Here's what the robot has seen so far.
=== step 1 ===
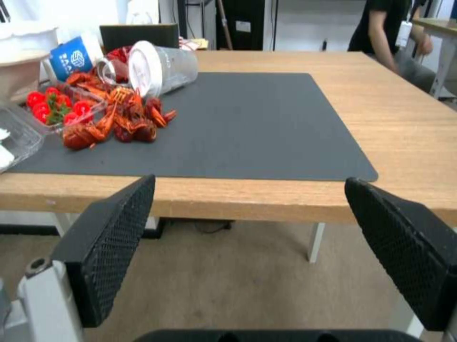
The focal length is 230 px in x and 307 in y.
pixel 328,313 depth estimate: 95.3 cm
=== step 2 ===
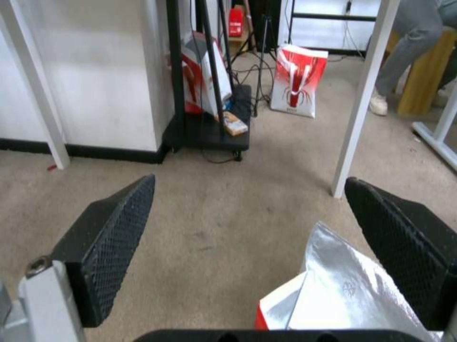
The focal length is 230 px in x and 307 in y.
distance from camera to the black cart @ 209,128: 118.4 cm
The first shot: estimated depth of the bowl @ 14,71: 42.3 cm
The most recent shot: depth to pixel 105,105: 99.2 cm
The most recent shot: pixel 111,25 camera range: 85.3 cm
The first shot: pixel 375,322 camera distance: 91.8 cm
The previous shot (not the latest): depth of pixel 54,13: 80.2 cm
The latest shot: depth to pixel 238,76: 201.1 cm
